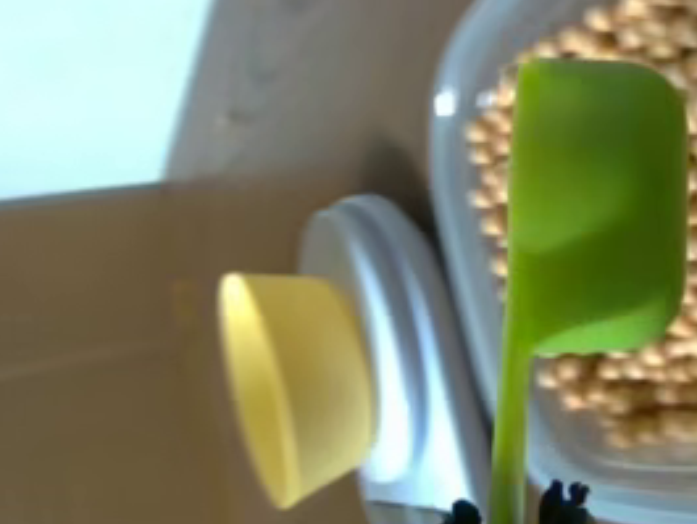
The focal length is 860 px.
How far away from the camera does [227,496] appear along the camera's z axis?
1137 millimetres

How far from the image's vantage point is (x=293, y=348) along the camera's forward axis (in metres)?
0.387

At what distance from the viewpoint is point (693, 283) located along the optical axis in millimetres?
162

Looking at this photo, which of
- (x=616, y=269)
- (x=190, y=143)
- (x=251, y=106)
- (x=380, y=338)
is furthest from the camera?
(x=190, y=143)

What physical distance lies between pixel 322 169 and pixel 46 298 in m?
0.724

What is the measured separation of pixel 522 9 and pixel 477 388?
22.5cm

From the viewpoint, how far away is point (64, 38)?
2.643 feet

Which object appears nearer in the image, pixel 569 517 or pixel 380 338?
pixel 569 517

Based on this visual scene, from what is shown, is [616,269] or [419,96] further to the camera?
[419,96]

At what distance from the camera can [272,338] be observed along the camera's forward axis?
0.386 meters

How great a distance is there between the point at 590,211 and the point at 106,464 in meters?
1.123

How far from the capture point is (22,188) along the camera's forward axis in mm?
1147

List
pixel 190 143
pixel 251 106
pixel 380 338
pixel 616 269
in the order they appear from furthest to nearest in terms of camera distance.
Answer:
pixel 190 143
pixel 251 106
pixel 380 338
pixel 616 269

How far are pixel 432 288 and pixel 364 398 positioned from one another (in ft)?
0.205

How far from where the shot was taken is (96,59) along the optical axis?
85.0cm

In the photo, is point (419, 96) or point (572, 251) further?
point (419, 96)

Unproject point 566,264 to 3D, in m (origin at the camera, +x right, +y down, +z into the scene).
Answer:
(0.028, 0.000, 0.107)

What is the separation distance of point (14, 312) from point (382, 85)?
85.1 centimetres

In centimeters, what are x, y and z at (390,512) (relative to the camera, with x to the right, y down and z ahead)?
(2.4, 13.7, 46.9)

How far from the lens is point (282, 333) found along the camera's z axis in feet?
1.279

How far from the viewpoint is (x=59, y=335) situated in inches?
45.66

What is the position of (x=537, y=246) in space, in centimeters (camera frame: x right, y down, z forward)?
(2.4, -0.2, 10.7)

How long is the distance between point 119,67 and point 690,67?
2.575ft
